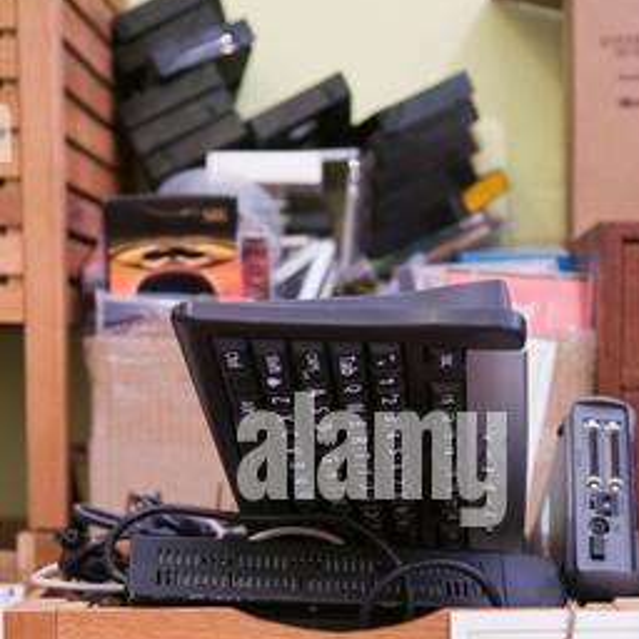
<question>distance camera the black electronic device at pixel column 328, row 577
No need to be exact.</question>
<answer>41 in, roughly.</answer>
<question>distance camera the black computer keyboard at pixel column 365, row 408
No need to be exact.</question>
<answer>41 in, roughly.</answer>
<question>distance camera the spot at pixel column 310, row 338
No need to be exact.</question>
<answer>39 in, roughly.</answer>
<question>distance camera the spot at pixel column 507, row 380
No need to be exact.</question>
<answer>40 in, roughly.</answer>
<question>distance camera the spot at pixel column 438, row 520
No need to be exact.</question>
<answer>44 in, roughly.</answer>
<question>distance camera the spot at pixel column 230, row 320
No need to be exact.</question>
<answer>38 in, roughly.</answer>
